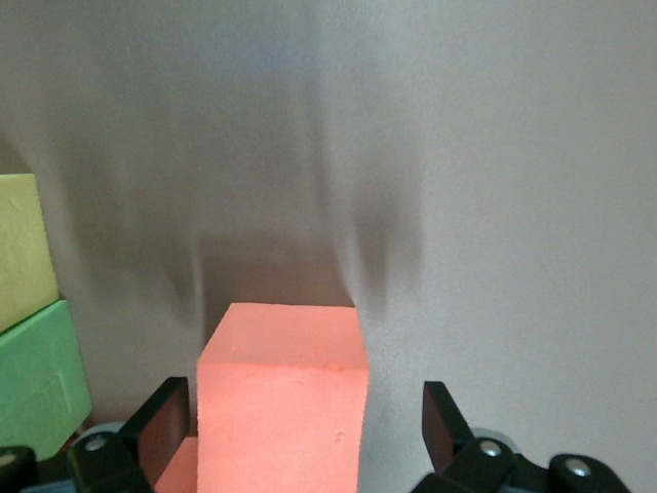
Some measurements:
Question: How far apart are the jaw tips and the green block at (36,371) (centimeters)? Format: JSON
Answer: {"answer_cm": 12}

